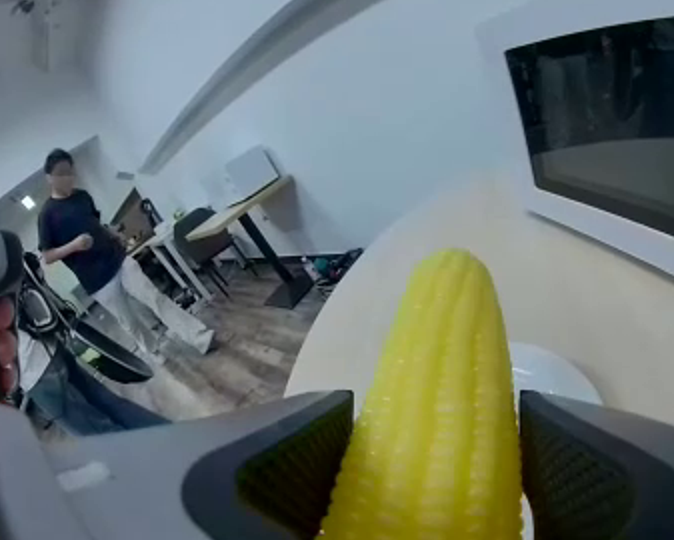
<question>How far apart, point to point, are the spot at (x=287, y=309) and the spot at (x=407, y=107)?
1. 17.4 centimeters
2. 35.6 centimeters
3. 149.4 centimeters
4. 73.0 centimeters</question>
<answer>3</answer>
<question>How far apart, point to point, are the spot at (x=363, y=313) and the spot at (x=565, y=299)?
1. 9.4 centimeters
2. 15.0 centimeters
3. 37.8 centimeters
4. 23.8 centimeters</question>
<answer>4</answer>
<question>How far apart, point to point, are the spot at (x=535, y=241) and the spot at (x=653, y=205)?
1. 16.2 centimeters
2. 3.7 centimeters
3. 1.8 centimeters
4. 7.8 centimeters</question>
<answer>1</answer>
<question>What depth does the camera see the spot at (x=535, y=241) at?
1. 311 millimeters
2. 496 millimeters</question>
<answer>1</answer>
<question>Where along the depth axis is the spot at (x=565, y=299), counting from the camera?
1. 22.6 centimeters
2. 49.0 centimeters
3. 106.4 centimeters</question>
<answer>1</answer>
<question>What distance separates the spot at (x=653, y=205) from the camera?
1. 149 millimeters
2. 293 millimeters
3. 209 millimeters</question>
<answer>1</answer>
